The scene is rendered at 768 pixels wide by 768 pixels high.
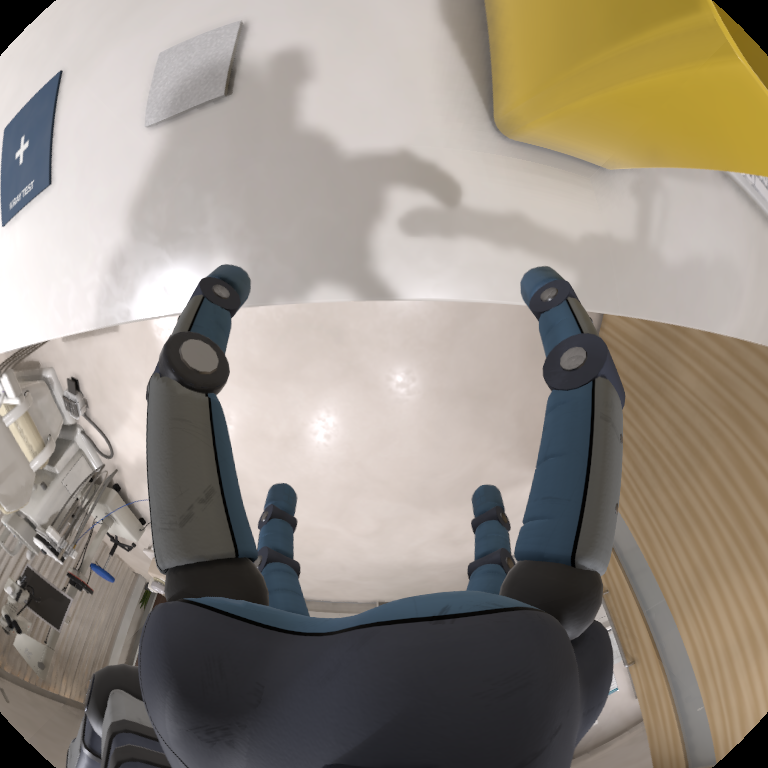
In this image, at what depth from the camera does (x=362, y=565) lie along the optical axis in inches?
84.40

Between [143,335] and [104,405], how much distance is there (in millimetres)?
715

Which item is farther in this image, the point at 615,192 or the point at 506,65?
the point at 615,192

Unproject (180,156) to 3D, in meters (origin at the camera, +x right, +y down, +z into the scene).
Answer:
(-0.144, -0.161, 0.138)

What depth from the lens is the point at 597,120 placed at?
7.6 centimetres

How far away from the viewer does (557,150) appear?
139 mm

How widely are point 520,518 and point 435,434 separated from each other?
1120 millimetres

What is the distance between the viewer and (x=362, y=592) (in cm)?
247.7

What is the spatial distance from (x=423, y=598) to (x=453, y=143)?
0.219m

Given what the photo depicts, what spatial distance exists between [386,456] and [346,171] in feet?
4.725

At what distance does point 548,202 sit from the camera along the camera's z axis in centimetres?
16.6

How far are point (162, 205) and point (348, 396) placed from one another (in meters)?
1.180

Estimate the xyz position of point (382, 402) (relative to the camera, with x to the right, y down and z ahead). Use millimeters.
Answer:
(-7, 82, 1341)

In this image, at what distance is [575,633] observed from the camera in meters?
0.030

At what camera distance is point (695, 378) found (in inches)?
24.56

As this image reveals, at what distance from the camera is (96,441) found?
147.5 cm

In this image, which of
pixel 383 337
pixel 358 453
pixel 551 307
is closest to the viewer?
pixel 551 307

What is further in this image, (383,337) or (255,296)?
(383,337)

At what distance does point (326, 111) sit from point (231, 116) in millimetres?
66

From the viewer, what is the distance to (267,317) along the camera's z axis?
3.690ft

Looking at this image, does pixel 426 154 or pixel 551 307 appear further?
pixel 426 154

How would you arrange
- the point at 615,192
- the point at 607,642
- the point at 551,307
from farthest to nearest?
the point at 615,192 > the point at 551,307 > the point at 607,642

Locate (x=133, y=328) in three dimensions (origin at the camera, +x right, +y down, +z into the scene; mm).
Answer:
(-1204, -267, 1100)
